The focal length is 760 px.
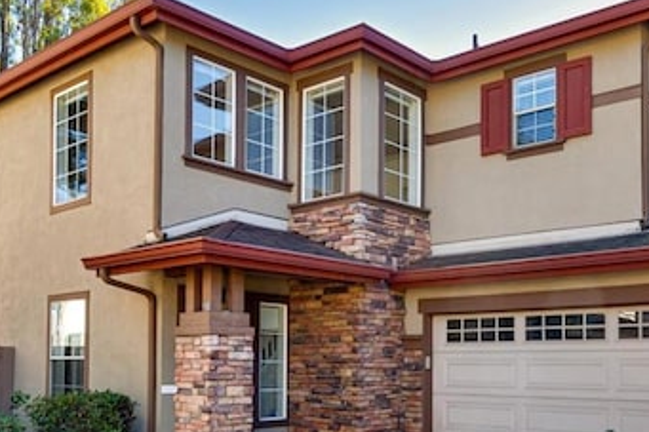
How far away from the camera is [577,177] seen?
29.9ft

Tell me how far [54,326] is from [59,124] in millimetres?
2683

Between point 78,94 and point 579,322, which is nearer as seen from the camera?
point 579,322

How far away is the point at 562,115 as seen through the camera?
9324 millimetres

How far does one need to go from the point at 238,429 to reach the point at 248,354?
74 centimetres

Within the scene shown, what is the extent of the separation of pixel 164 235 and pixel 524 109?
15.9 ft

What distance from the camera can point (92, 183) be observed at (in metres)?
9.89

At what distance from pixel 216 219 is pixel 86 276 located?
188 centimetres

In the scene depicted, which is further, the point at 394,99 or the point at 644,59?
the point at 394,99

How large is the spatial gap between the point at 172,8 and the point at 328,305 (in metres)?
3.93

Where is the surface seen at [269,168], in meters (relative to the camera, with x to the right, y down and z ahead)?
(-0.71, -0.62, 10.19)

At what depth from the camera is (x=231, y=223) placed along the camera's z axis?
9.28 meters

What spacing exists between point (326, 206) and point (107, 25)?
3356 mm

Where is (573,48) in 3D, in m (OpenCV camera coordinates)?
(3.14, -2.11, 9.31)

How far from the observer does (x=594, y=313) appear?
26.6 feet

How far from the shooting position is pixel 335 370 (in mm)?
9320

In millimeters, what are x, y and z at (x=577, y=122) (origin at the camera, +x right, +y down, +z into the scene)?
(3145, -1163, 9145)

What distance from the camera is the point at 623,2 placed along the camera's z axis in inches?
339

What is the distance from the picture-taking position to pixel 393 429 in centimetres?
930

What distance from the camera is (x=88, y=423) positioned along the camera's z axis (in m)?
8.32

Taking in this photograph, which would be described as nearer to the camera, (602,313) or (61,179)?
(602,313)
